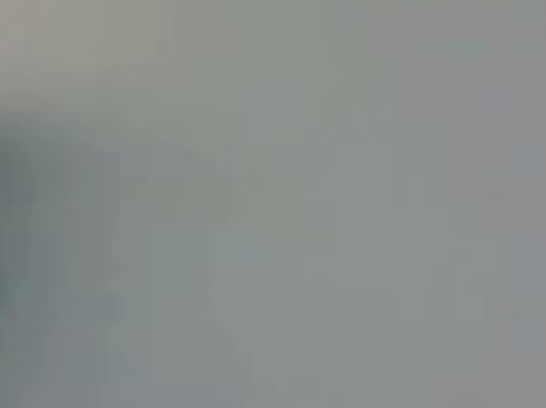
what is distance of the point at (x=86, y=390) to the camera 45.1 centimeters
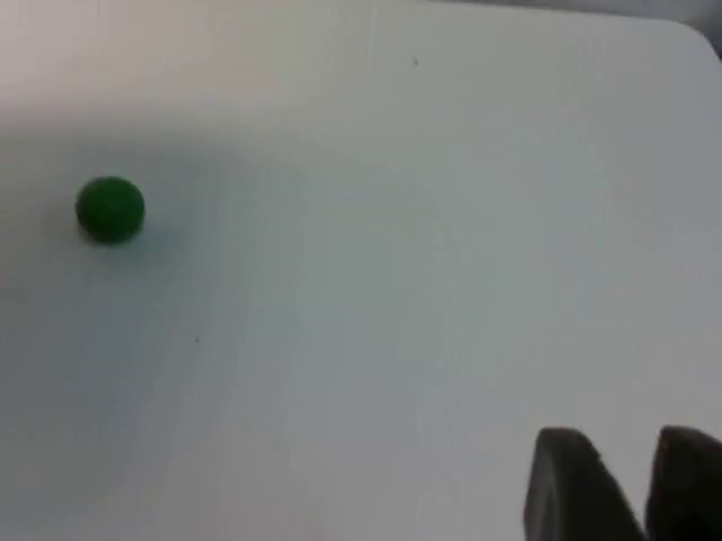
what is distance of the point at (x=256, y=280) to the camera 45.4 centimeters
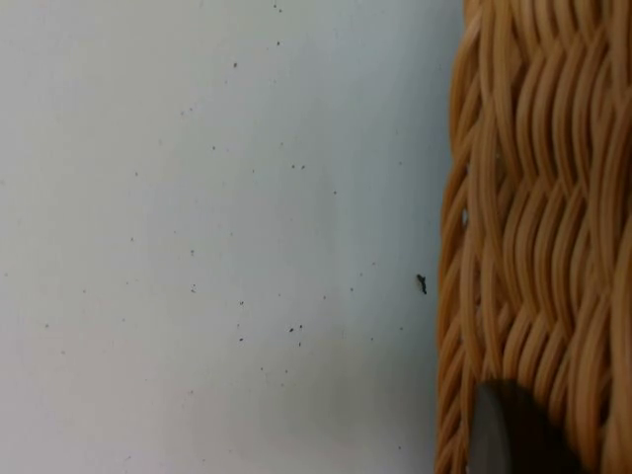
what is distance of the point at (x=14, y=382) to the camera 15.5 centimeters
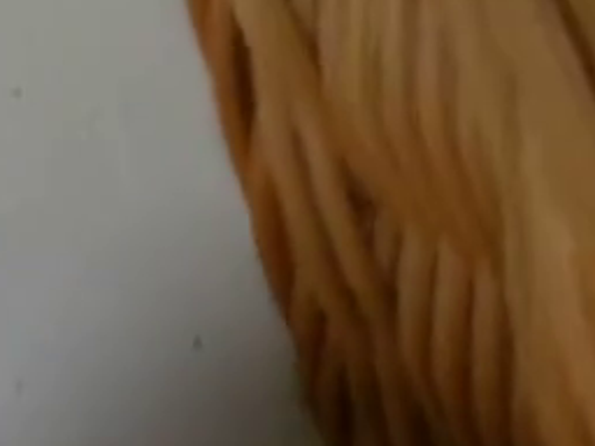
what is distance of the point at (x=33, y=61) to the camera 11.8 centimeters
